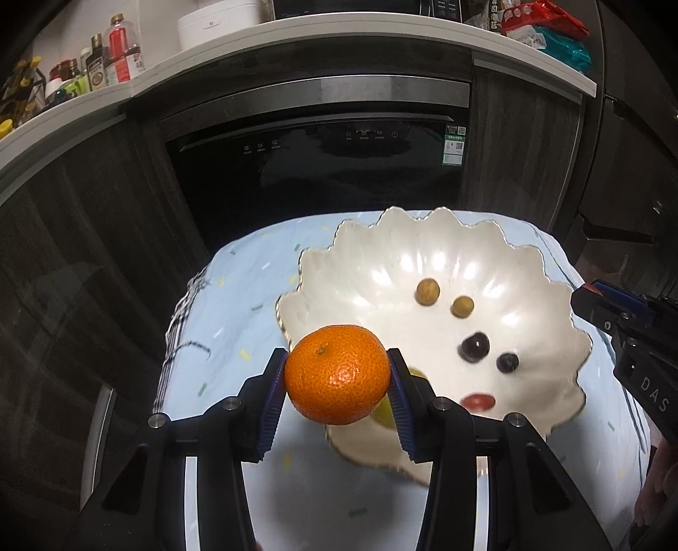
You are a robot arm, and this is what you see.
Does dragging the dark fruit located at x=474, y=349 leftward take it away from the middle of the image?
No.

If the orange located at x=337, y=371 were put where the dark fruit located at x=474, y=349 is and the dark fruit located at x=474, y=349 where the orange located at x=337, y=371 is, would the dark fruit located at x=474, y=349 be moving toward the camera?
Yes.

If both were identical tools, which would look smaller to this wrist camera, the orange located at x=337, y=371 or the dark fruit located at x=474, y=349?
The dark fruit.

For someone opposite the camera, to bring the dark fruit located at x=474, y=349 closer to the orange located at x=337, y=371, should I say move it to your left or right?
Right.

